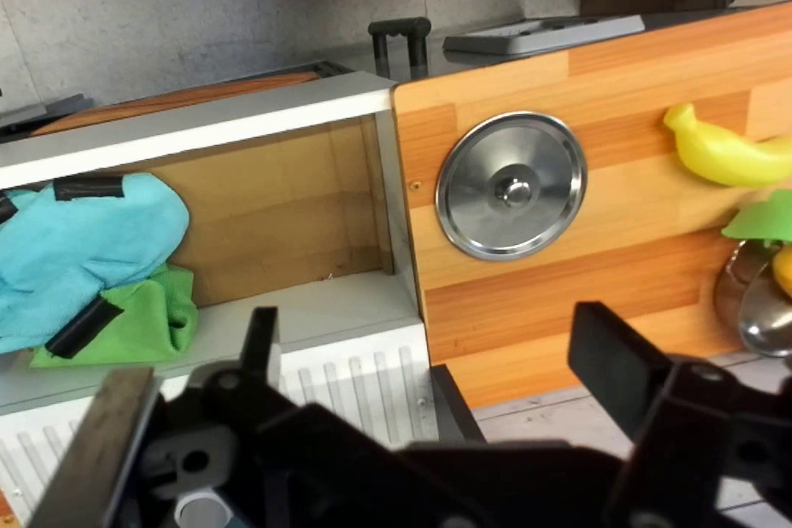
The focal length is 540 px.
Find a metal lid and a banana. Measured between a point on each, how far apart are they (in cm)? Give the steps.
Metal lid: at (513, 174), depth ≈ 34.1 cm
Banana: at (738, 162), depth ≈ 34.6 cm
Offset in the image plane ≈ 14.6 cm
Depth offset = 34.6 − 34.1 = 0.5 cm
Straight-line distance = √(offset in the image plane² + depth offset²) = √(14.6² + 0.5²) = 14.6 cm
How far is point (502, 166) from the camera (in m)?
0.338
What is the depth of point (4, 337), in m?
0.354
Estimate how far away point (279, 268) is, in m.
0.452
